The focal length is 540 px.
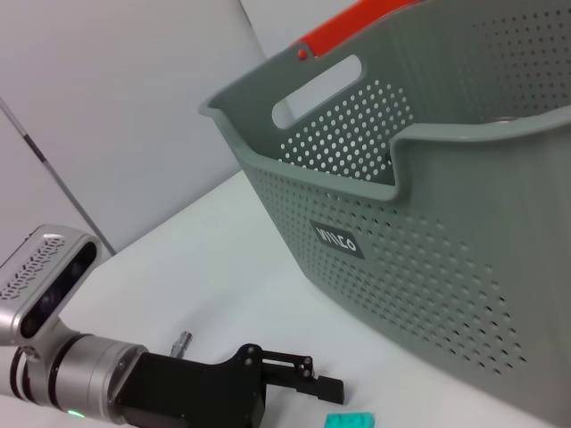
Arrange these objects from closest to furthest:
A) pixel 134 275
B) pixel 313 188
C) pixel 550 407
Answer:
pixel 550 407
pixel 313 188
pixel 134 275

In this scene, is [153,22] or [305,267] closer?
[305,267]

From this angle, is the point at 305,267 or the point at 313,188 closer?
the point at 313,188

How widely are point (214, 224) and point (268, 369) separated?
39.8cm

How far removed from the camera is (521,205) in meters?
0.205

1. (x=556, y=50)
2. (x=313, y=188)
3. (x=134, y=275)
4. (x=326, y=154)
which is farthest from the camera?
(x=134, y=275)

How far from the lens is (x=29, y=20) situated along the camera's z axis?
0.729 metres

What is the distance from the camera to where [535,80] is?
1.554 feet

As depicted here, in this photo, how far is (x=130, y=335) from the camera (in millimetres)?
599

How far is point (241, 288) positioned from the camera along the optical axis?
0.576 meters

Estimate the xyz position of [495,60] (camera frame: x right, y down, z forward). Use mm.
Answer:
(185, -141, 494)

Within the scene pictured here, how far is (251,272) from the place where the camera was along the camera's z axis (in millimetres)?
593

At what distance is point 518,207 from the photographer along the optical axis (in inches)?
8.11

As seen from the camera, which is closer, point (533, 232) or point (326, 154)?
point (533, 232)

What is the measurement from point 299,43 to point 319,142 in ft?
0.315

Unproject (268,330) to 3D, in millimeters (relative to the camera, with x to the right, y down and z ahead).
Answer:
(-21, 105, 492)

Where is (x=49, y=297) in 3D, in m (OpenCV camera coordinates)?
(-0.154, 0.052, 0.349)

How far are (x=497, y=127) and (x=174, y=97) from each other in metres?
0.720

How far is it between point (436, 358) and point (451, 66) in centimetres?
30.5

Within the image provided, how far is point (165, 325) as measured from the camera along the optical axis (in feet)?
1.913

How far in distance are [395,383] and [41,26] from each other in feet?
2.169

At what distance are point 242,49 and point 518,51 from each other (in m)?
0.506

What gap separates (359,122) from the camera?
55.4 cm
